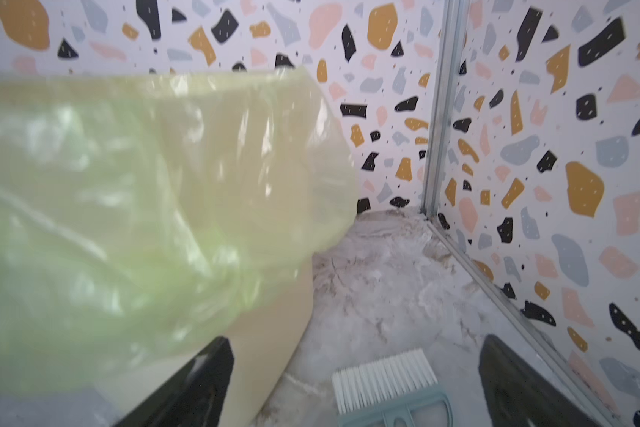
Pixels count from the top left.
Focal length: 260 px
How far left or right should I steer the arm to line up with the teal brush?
right: 0.027 metres

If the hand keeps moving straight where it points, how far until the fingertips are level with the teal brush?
about 0.090 metres

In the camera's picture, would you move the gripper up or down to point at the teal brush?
down

